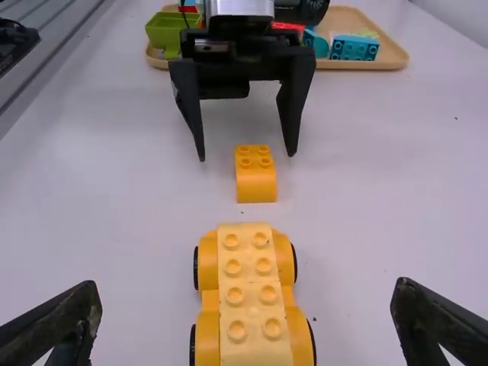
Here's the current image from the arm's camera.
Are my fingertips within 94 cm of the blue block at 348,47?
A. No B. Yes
B. Yes

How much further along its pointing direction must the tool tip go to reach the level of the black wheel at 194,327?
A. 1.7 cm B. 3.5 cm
B. 3.5 cm

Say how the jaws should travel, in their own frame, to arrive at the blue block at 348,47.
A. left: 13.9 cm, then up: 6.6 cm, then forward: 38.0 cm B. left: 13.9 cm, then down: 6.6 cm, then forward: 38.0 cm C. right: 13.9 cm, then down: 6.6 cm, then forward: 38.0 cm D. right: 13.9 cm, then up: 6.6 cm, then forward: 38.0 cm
D. right: 13.9 cm, then up: 6.6 cm, then forward: 38.0 cm

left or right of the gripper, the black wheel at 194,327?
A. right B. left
B. left

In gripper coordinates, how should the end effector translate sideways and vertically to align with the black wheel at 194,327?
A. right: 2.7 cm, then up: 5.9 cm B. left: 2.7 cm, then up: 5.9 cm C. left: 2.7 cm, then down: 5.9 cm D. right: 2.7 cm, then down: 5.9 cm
C. left: 2.7 cm, then down: 5.9 cm

